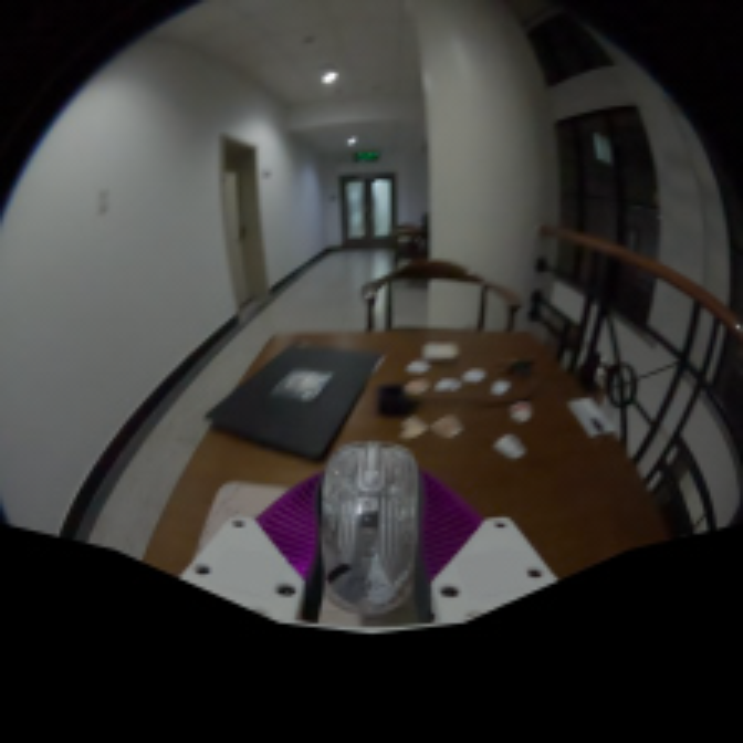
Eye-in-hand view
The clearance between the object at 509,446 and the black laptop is 23 cm.
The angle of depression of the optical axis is 32°.
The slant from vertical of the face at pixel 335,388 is 87°.
